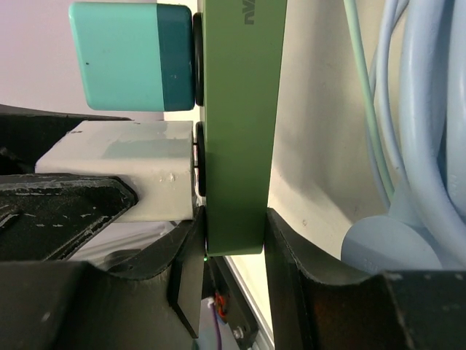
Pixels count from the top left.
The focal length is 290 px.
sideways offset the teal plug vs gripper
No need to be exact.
Left 4 centimetres.
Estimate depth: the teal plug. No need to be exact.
About 11 centimetres.
